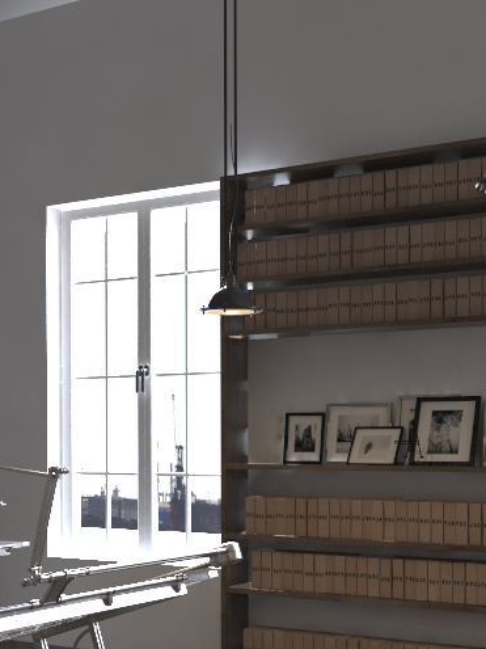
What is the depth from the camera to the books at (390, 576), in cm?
662.8
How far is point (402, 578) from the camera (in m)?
6.548
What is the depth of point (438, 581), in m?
6.433
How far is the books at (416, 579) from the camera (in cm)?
654.5
